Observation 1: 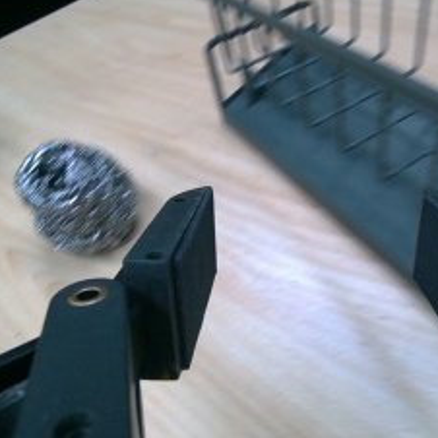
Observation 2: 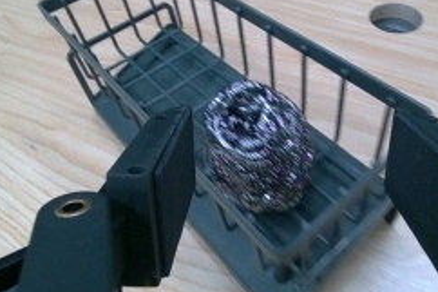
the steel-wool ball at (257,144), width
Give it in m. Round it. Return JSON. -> {"answer_m": 0.05}
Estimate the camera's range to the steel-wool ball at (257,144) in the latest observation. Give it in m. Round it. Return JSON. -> {"answer_m": 0.17}
